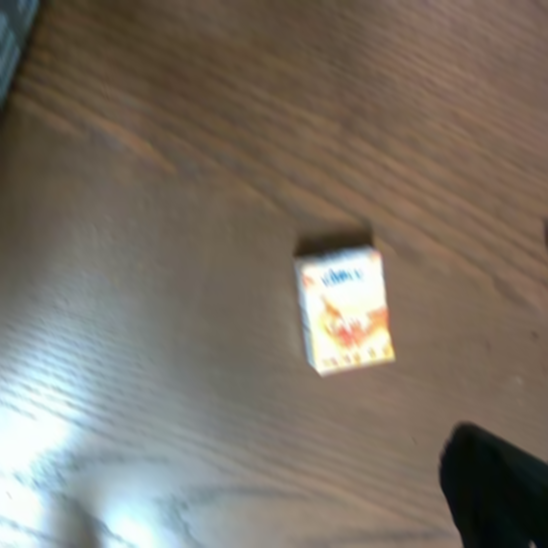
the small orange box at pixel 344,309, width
About 0.05 meters.
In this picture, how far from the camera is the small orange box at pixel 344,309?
Estimated at 0.31 meters.
